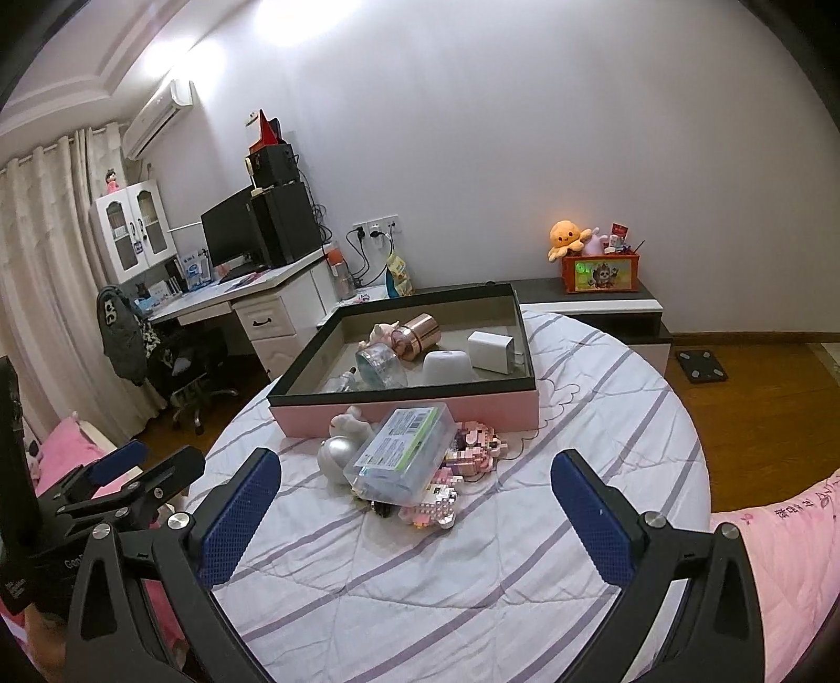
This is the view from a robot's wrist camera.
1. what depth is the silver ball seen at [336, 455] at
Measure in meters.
0.268
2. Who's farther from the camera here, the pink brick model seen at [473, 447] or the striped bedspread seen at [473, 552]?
pink brick model
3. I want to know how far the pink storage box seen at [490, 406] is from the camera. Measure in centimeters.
27.9
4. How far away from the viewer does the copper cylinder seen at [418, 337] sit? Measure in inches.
16.4
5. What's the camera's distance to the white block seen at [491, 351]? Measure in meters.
0.357
